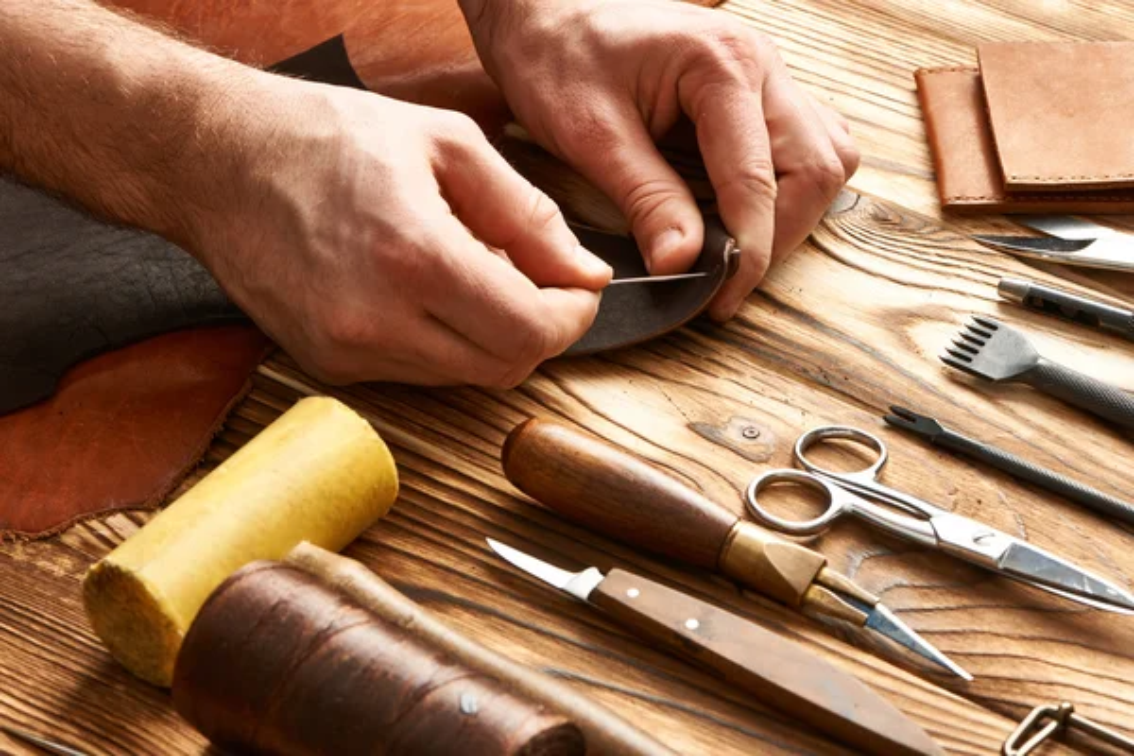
the wooden handled awl at (687, 528) camera range: 59.3cm
